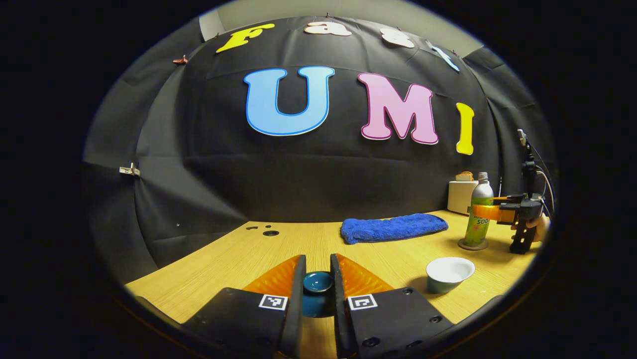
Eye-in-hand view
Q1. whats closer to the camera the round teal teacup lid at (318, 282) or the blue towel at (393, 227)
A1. Between the round teal teacup lid at (318, 282) and the blue towel at (393, 227), the lens is nearest to the round teal teacup lid.

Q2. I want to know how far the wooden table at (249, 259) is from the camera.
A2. The scene depth at the wooden table at (249, 259) is 292 millimetres.

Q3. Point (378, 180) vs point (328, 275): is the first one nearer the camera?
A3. no

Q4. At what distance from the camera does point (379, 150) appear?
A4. Point (379, 150) has a depth from the camera of 540 millimetres.

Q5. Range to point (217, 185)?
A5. Along the camera's viewing axis, point (217, 185) is 521 millimetres out.

